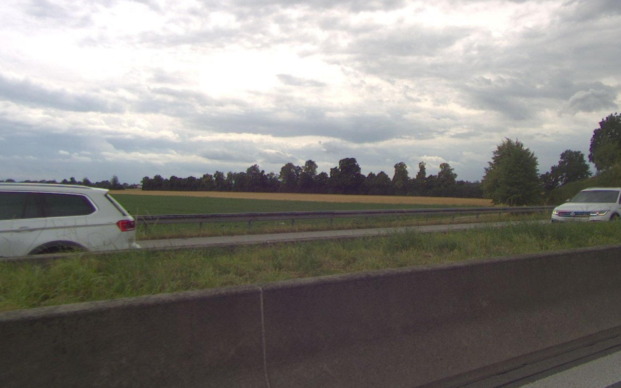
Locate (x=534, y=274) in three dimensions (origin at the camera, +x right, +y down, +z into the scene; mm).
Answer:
(2131, 736, 4175)

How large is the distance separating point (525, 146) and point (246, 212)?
5476 centimetres

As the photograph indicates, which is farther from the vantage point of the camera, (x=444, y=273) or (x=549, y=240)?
(x=549, y=240)

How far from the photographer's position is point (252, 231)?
667 centimetres

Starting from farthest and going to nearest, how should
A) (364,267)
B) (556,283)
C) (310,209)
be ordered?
1. (310,209)
2. (556,283)
3. (364,267)

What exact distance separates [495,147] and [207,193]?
5428 centimetres

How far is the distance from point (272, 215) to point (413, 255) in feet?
10.7

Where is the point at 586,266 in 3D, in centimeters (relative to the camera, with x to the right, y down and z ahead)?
(298, 75, 475)

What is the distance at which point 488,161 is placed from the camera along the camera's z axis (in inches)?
2198

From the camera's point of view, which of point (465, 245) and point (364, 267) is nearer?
point (364, 267)

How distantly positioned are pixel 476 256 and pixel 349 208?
50.8 ft

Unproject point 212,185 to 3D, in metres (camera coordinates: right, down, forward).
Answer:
(-1.56, -0.12, 6.70)

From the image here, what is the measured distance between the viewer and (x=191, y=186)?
251 inches

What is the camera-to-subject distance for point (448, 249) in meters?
4.52

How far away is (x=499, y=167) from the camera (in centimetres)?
4505

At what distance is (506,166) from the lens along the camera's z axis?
4464 cm

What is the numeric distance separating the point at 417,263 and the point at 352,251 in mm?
715

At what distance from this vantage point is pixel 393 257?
13.5 ft

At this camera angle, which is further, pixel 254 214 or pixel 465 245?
pixel 254 214

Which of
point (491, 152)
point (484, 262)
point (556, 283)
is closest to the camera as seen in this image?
point (484, 262)

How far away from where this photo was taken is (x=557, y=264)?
14.5 ft

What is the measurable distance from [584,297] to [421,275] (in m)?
2.37

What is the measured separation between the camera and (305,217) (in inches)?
289
